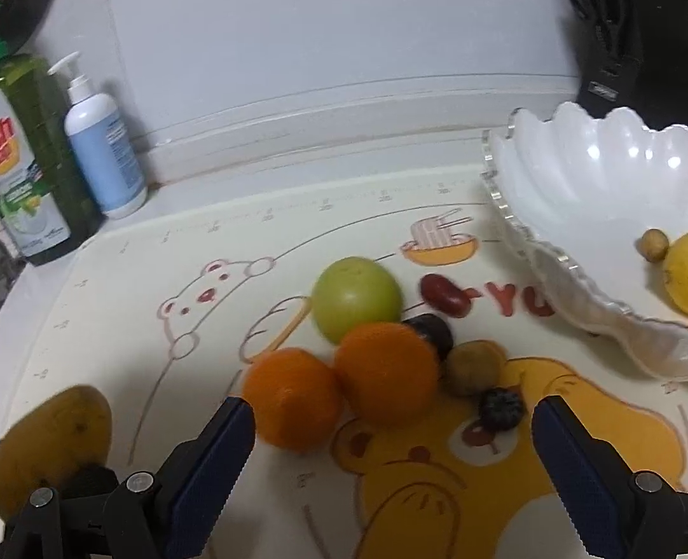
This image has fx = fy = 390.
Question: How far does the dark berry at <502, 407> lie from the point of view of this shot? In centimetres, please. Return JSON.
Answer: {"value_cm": 15.6}

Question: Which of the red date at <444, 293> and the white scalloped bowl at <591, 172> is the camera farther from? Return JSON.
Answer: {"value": "white scalloped bowl"}

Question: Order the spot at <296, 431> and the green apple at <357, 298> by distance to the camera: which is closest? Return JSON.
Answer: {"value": "spot at <296, 431>"}

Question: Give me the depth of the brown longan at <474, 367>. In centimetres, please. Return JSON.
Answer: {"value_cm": 16.7}

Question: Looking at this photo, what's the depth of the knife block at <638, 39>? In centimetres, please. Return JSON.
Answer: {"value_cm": 24.0}

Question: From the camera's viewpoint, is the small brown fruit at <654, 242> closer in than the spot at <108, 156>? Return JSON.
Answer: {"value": true}

